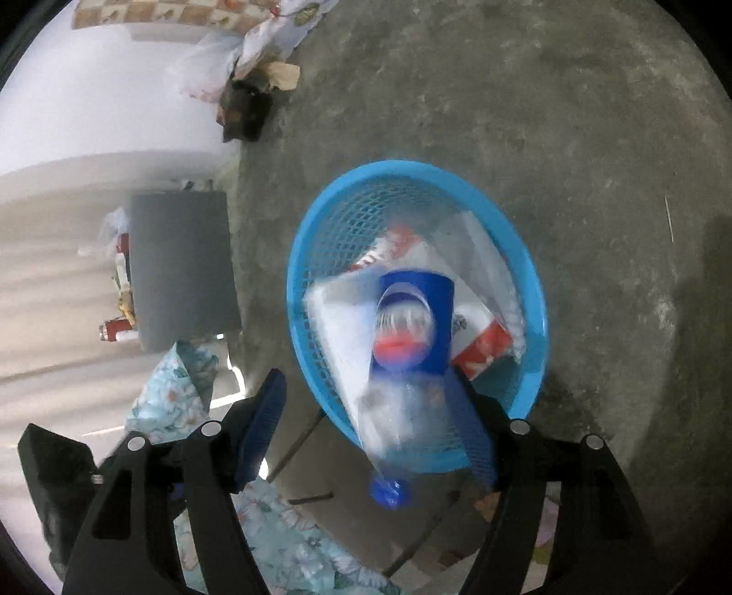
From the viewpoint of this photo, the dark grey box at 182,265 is 83.7 centimetres away.
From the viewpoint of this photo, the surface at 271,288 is 77.0 centimetres away.
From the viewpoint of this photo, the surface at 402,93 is 37.5 centimetres away.
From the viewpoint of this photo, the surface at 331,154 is 51.9 centimetres away.
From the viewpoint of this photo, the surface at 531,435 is 6.9 centimetres away.
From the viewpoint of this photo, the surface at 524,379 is 14.1 centimetres away.
